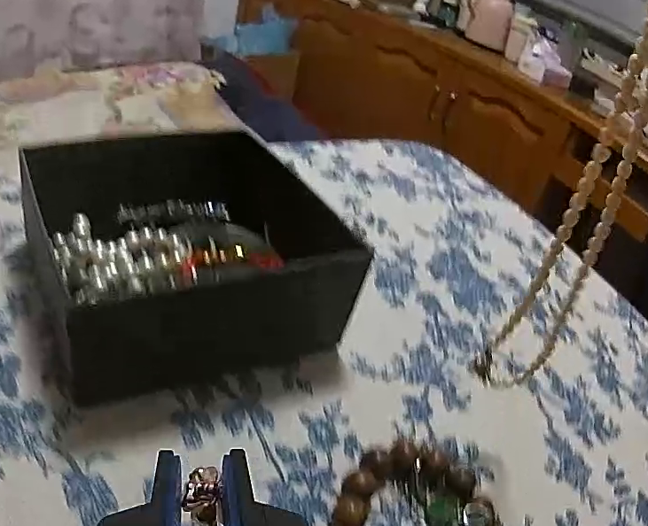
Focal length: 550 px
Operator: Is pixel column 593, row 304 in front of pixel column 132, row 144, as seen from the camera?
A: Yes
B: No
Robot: B
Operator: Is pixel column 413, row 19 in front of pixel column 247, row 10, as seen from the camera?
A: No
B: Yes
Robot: B
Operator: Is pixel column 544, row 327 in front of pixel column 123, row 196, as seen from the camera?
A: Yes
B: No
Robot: B
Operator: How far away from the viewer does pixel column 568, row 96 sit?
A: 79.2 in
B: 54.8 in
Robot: B
